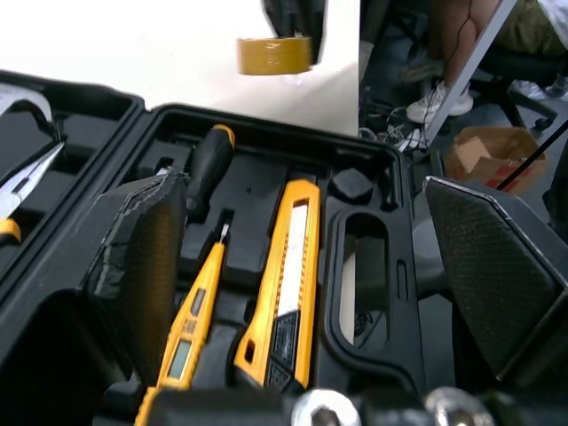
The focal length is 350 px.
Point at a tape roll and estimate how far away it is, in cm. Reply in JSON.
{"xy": [267, 57], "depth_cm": 24.1}
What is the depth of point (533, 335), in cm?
6.0
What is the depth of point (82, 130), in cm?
23.8
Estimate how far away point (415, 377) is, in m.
0.16
